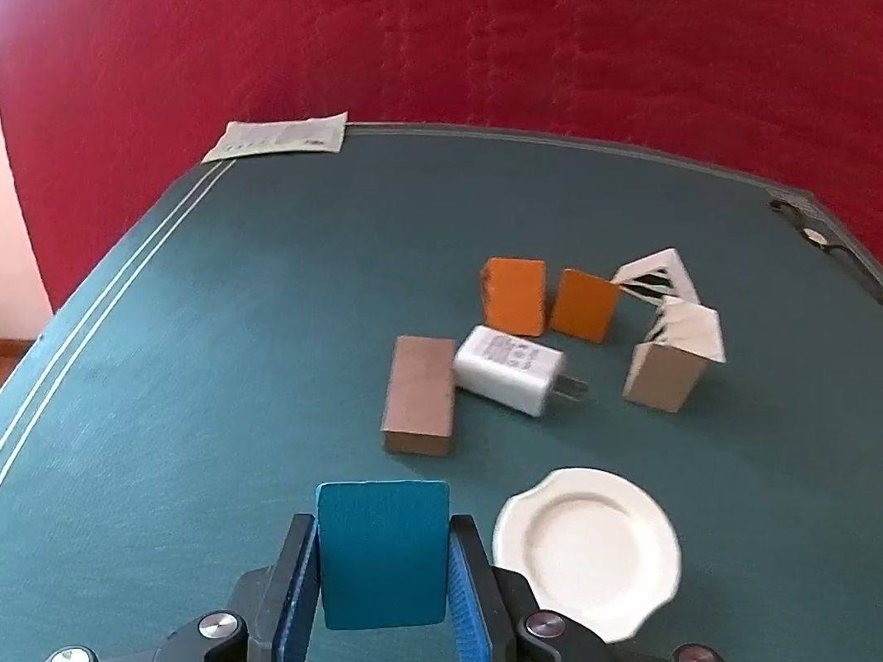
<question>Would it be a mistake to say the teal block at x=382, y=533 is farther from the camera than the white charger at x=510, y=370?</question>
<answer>Yes</answer>
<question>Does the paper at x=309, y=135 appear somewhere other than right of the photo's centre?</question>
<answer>Yes</answer>
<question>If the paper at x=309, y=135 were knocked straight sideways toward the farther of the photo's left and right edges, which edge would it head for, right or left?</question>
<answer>Right</answer>
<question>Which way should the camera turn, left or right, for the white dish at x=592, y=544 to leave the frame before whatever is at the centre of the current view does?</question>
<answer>Left</answer>
